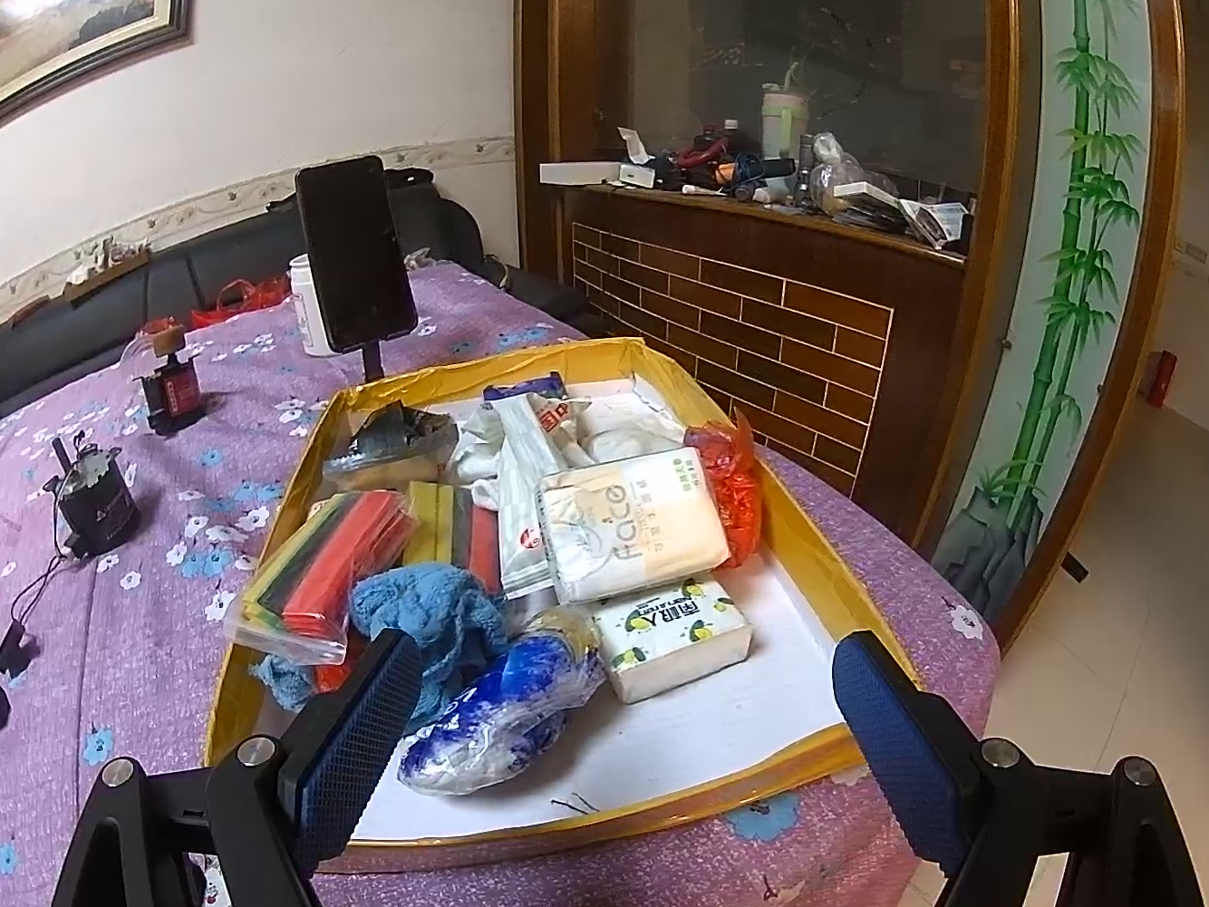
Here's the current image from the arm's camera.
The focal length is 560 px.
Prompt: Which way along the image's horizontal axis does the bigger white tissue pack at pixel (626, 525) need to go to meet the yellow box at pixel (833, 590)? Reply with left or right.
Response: right

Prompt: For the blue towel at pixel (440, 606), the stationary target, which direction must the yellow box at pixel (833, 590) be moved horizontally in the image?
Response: left

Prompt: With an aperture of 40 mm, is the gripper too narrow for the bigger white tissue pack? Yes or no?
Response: Yes.

